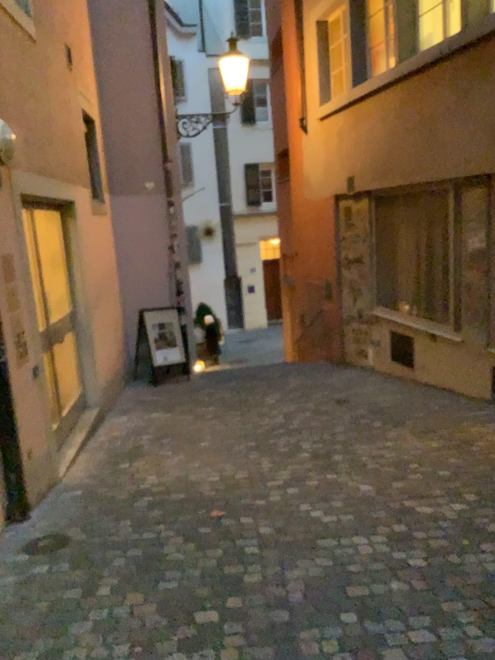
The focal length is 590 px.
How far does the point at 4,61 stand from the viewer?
3.93 metres

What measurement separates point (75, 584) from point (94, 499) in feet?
3.88

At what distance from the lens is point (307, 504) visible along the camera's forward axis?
11.8 ft

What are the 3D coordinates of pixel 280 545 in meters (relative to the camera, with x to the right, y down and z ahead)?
(0.17, 1.12, 3.05)

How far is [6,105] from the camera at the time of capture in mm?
4050

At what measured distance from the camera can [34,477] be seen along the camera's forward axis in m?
3.97

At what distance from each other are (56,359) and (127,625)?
2851mm

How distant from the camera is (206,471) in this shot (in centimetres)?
437

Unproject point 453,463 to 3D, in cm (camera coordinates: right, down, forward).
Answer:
(142, 93, 408)

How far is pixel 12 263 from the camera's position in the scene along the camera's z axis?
3.85 metres

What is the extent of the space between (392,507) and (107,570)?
165 centimetres

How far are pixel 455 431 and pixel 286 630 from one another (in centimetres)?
296

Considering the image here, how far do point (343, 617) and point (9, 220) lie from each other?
10.2ft

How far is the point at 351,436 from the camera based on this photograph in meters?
5.01

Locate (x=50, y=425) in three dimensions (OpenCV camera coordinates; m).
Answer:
(-1.52, 0.74, 4.51)

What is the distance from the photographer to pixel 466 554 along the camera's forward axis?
285 cm

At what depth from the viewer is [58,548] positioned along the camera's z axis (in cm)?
317

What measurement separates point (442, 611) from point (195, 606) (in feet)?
3.32
